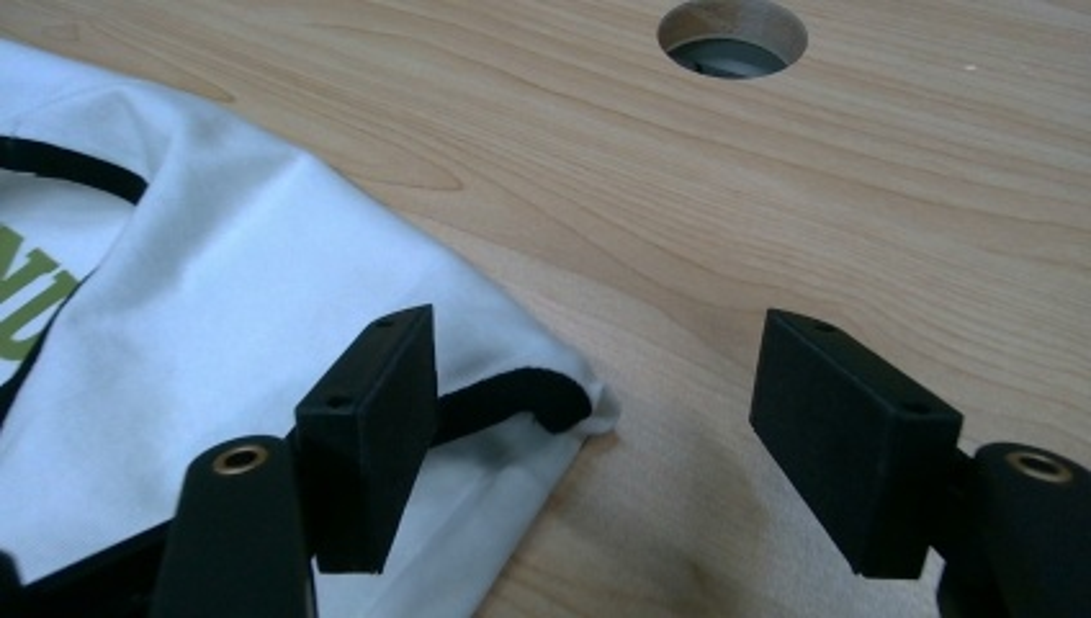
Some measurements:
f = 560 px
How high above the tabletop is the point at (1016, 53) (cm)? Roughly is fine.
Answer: 0
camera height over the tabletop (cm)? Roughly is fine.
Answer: 11
